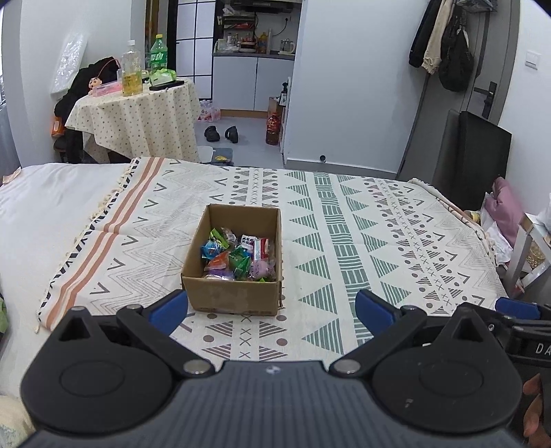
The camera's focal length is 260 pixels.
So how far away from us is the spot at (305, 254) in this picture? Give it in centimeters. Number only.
56.0
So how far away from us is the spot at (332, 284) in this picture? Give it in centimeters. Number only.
49.7
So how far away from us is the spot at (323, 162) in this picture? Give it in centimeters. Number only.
181.9
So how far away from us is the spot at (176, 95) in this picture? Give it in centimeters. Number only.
86.4
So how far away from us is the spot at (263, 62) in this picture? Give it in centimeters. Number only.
230.1
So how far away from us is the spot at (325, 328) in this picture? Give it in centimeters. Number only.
41.8
